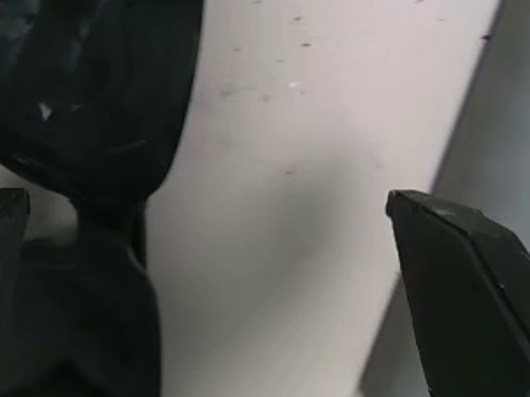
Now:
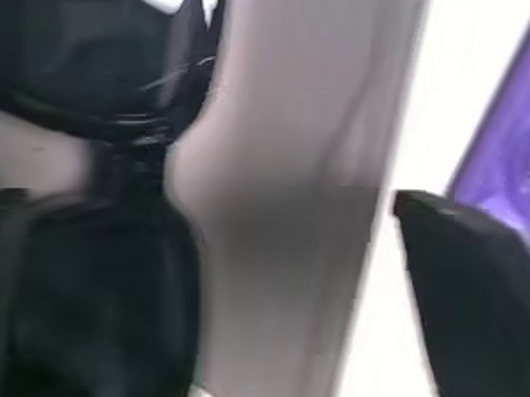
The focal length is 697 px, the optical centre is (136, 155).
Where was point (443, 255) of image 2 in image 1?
on the gripper
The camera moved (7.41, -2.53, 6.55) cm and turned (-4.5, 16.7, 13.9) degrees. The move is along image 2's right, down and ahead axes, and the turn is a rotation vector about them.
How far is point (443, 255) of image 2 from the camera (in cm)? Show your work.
Match in image 1: it moves with the camera, so can't triangulate
Depth ≈ 10.5 cm
